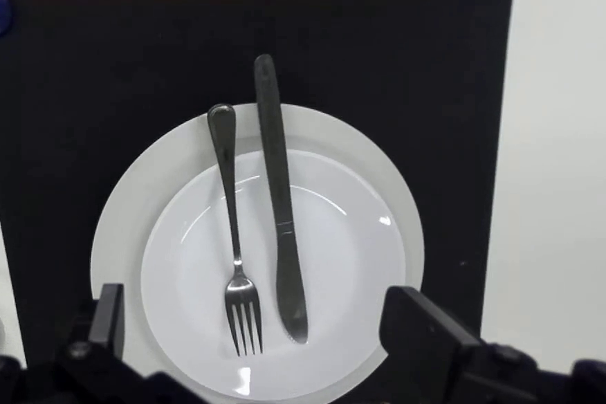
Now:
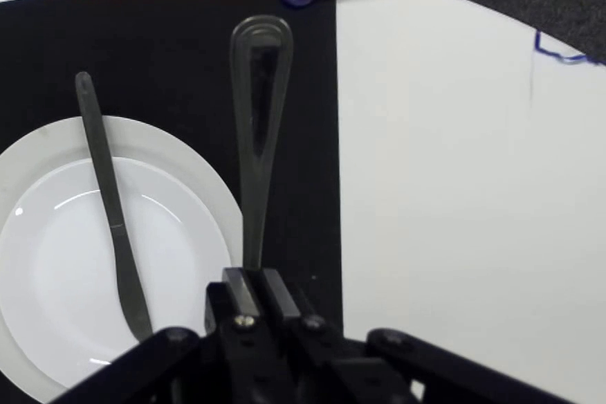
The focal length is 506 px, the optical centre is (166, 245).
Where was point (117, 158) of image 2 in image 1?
[290, 150]
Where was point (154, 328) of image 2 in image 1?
[311, 327]
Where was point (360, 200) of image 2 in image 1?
[517, 187]
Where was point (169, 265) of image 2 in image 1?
[330, 261]
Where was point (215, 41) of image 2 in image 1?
[390, 19]
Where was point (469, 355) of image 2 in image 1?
[595, 326]
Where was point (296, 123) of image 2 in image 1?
[465, 110]
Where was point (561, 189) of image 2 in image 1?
out of view
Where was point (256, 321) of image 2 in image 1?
on the gripper
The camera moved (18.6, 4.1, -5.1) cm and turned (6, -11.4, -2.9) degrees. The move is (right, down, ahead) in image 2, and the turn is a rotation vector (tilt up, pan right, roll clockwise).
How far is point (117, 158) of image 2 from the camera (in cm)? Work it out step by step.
In image 1: (290, 150)
Lens distortion: small
Without the rotation = (290, 150) rotated by (-6, 11.4, 2.9) degrees = (405, 209)
Disparity in x = 405 - 117 = 288 px
Pixels from centre = 405 - 166 = 239 px
Depth = (focal length × move right - pixels from centre × move ahead) / disparity = (506 × 18.6 - 239 × (-5.1)) / 288 = (9411.6 - (-1218.9)) / 288 = 10630.5 / 288 = 36.9 cm
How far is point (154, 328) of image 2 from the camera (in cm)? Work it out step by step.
In image 1: (311, 327)
Lens distortion: small
Without the rotation = (311, 327) rotated by (-6, 11.4, 2.9) degrees = (427, 403)
Disparity in x = 427 - 154 = 273 px
Pixels from centre = 427 - 166 = 261 px
Depth = (focal length × move right - pixels from centre × move ahead) / disparity = (506 × 18.6 - 261 × (-5.1)) / 273 = (9411.6 - (-1331.1)) / 273 = 10742.7 / 273 = 39.4 cm
